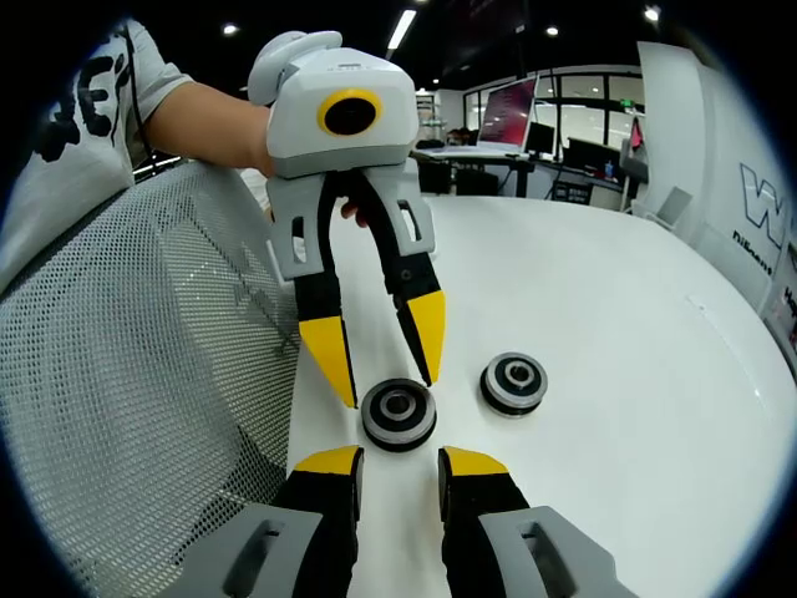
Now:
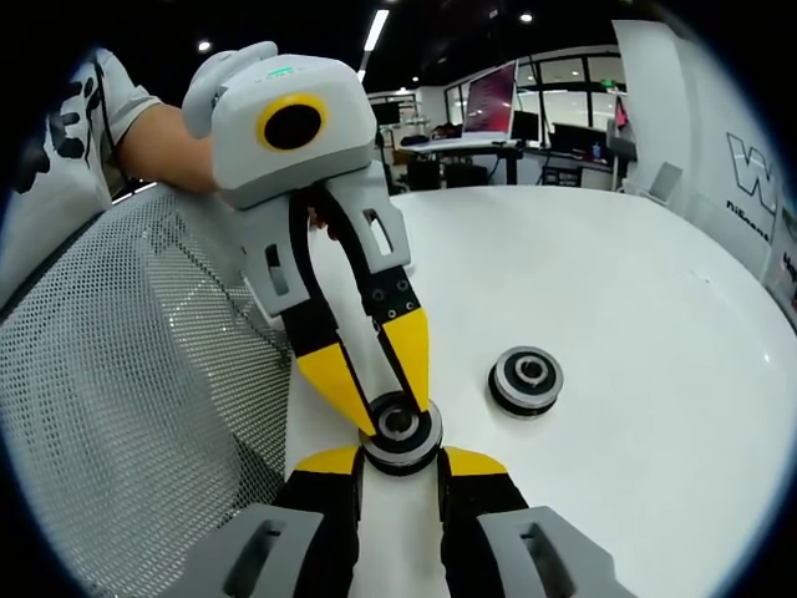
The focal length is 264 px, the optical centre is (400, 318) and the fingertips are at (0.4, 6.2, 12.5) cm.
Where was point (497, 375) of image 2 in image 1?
[488, 376]
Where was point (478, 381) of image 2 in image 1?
[471, 380]
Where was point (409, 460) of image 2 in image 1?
[405, 438]
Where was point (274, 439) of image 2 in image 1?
[271, 423]
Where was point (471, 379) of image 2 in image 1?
[465, 377]
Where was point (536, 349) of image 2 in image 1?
[525, 356]
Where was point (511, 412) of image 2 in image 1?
[498, 411]
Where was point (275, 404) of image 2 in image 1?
[274, 389]
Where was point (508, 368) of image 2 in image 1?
[498, 371]
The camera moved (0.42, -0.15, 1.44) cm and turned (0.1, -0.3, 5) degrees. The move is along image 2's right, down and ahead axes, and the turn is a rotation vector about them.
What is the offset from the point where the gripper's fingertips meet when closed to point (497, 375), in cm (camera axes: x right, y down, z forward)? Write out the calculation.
Same point in image 1: (488, 376)
Lens distortion: small
With the camera's turn undone = (488, 376) rotated by (-0.1, 0.3, -5) degrees = (494, 369)
Shift in y = 369 - 375 = -6 px, too small to triangulate
Depth ≈ 13.4 cm
Right of the camera ≈ 5.3 cm
Down from the camera ≈ 3.1 cm
From the fingertips = (right, down, depth) - fingertips = (5.3, 3.1, 13.4) - (0.4, 6.2, 12.5) = (4.9, -3.1, 0.9) cm
Between the fingers? no
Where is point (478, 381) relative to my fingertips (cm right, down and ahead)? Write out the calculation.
Same point in image 1: (471, 380)
Lens distortion: small
With the camera's turn undone = (471, 380) rotated by (-0.1, 0.3, -5) degrees = (478, 374)
Shift in y = 374 - 381 = -7 px, too small to triangulate
Depth ≈ 15.4 cm
Right of the camera ≈ 4.8 cm
Down from the camera ≈ 3.9 cm
From the fingertips = (right, down, depth) - fingertips = (4.8, 3.9, 15.4) - (0.4, 6.2, 12.5) = (4.4, -2.3, 2.9) cm
Between the fingers? no
